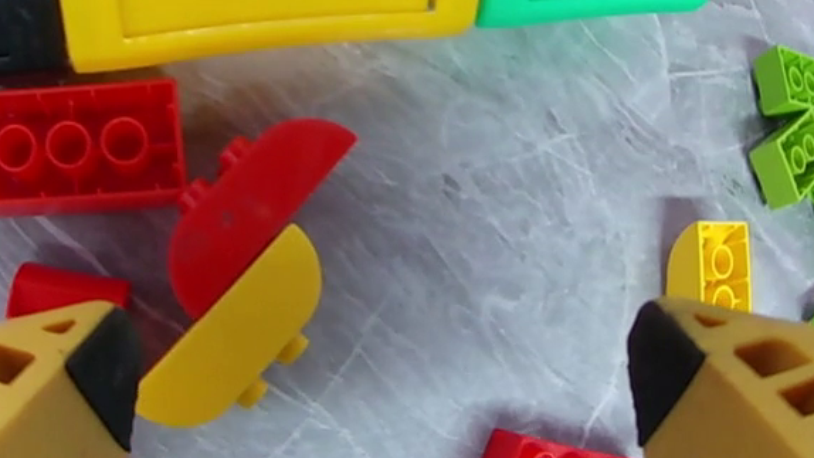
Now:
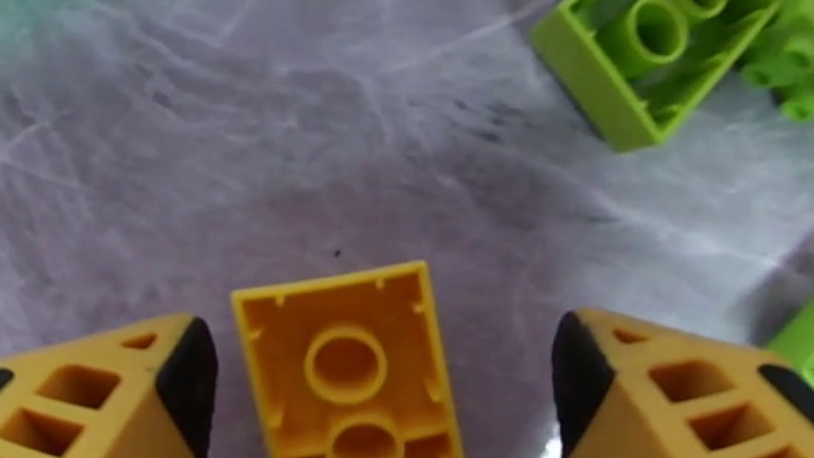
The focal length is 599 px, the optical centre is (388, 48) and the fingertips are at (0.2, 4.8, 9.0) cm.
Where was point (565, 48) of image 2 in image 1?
[768, 159]
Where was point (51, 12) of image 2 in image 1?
[574, 76]
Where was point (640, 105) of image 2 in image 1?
[795, 185]
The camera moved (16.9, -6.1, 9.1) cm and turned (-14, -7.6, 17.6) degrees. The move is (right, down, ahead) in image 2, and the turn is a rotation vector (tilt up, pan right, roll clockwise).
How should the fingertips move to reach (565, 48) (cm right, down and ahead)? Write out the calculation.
Match in image 1: (768, 159)
Lens distortion: too large to triangulate
Depth: about 11.1 cm
Right of the camera = (x - centre x) * depth / focal length = (565 - 388) * 11.1 / 599 = 3.3 cm
Down from the camera = (y - centre y) * depth / focal length = (48 - 48) * 11.1 / 599 = 0.0 cm
From the fingertips = (right, down, depth) - fingertips = (3.3, 0.0, 11.1) - (0.2, 4.8, 9.0) = (3.1, -4.8, 2.1) cm
Between the fingers? no
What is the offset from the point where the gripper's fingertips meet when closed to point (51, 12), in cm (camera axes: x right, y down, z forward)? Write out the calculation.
Match in image 1: (574, 76)
Lens distortion: too large to triangulate
Depth: about 11.8 cm
Right of the camera: about -7.6 cm
Down from the camera: about -0.8 cm
From the fingertips = (right, down, depth) - fingertips = (-7.6, -0.8, 11.8) - (0.2, 4.8, 9.0) = (-7.8, -5.6, 2.8) cm
Between the fingers? no
